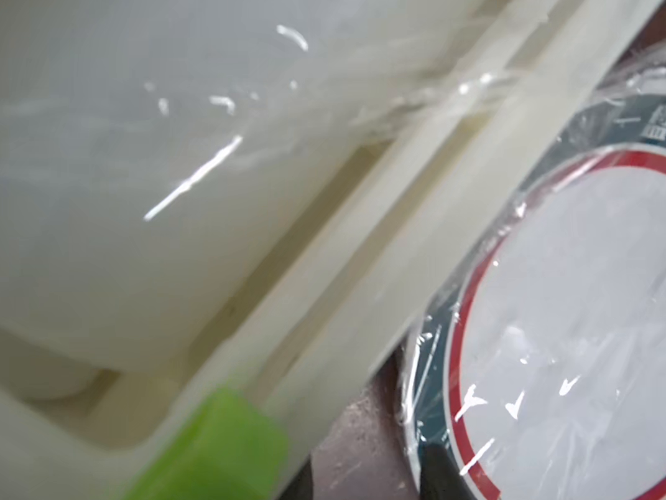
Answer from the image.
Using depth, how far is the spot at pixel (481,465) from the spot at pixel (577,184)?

3.9 inches.

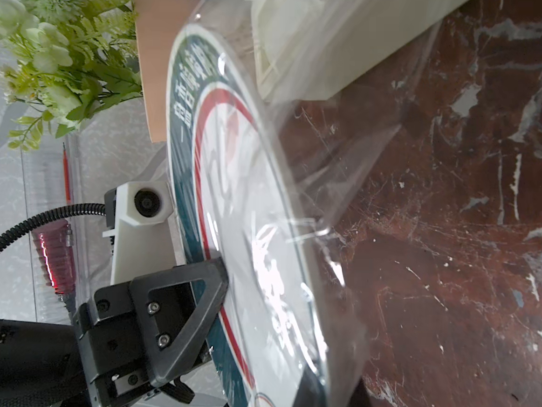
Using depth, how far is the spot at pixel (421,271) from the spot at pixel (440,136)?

3.7 inches.

